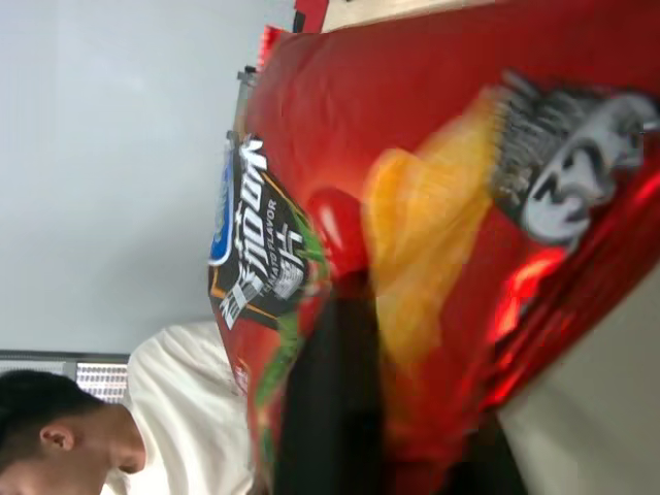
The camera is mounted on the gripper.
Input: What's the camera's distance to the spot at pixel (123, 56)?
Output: Roughly 805mm from the viewpoint.
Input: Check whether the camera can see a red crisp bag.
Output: Yes
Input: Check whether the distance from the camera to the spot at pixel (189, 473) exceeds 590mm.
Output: Yes
